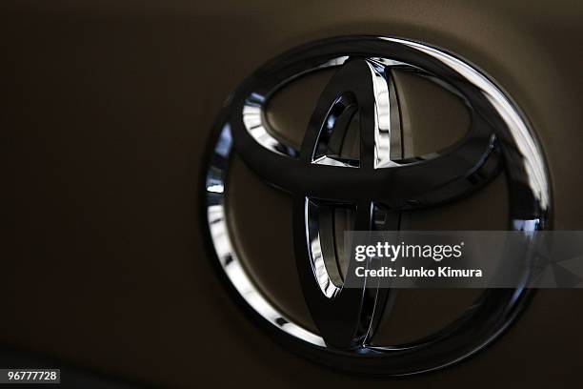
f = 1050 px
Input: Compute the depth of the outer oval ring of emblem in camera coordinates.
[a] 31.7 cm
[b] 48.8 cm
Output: [a] 31.7 cm
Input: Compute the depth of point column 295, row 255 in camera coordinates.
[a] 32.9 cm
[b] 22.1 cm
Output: [a] 32.9 cm
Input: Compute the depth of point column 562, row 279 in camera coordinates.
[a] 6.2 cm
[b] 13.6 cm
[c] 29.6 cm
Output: [c] 29.6 cm
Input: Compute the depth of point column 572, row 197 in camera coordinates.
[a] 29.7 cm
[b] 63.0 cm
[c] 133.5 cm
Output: [a] 29.7 cm
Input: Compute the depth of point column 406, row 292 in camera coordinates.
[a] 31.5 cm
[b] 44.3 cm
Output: [a] 31.5 cm
